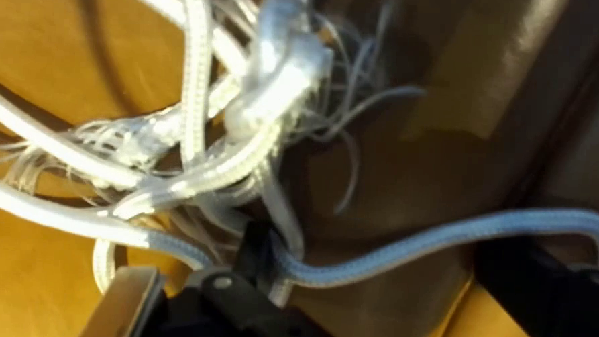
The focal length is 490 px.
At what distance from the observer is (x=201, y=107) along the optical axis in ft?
0.443

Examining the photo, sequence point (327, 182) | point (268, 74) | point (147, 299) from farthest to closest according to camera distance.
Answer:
point (327, 182)
point (268, 74)
point (147, 299)

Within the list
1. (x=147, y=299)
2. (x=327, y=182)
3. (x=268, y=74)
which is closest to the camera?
(x=147, y=299)

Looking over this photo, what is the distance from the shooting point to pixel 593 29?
12.5 cm

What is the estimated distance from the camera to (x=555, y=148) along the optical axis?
0.139 metres

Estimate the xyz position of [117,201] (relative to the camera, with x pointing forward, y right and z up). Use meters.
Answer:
(0.153, -0.057, -0.010)

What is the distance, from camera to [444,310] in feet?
0.551

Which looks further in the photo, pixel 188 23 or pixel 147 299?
pixel 188 23

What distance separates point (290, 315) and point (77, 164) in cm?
8.3

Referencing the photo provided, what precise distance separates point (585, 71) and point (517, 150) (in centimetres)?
2.6

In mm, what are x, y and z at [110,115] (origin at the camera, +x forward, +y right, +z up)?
(144, -56, 15)

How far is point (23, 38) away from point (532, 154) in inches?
5.71

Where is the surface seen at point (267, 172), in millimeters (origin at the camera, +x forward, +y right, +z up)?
(139, -9, -1)

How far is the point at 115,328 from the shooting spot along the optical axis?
0.094m

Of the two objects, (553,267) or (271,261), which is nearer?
(553,267)

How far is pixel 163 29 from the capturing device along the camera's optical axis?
0.441 feet

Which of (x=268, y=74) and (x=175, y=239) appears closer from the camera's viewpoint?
(x=268, y=74)

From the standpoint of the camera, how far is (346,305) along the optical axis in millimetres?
168

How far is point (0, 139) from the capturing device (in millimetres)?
149

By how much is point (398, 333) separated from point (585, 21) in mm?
112

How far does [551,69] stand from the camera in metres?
0.130

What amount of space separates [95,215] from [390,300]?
0.099 metres
